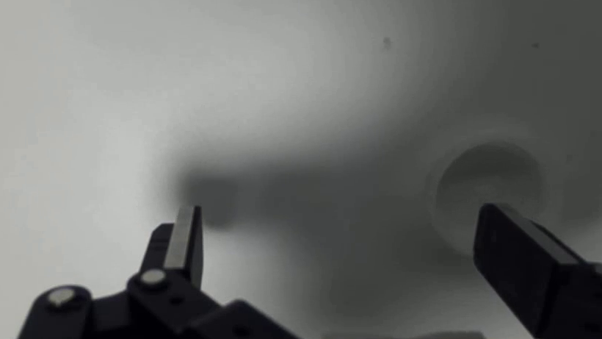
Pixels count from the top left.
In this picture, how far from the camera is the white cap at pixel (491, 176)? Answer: The white cap at pixel (491, 176) is at a depth of 17.4 cm.
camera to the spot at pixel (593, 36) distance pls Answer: The camera is separated from the spot at pixel (593, 36) by 16.5 cm.
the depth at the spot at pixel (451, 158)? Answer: From the viewpoint of this photo, the spot at pixel (451, 158) is 17.2 cm away.
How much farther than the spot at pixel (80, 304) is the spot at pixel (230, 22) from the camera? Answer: Relative to the spot at pixel (80, 304), the spot at pixel (230, 22) is further back by 5.7 cm.
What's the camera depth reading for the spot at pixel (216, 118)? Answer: In this image, the depth of the spot at pixel (216, 118) is roughly 16.6 cm.
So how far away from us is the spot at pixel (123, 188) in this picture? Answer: The distance between the lens and the spot at pixel (123, 188) is 17.0 cm.
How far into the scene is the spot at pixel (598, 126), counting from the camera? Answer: In camera coordinates, the spot at pixel (598, 126) has a depth of 17.1 cm.
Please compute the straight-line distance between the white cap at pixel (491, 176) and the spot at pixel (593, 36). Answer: The direct distance between the white cap at pixel (491, 176) and the spot at pixel (593, 36) works out to 5.1 cm.
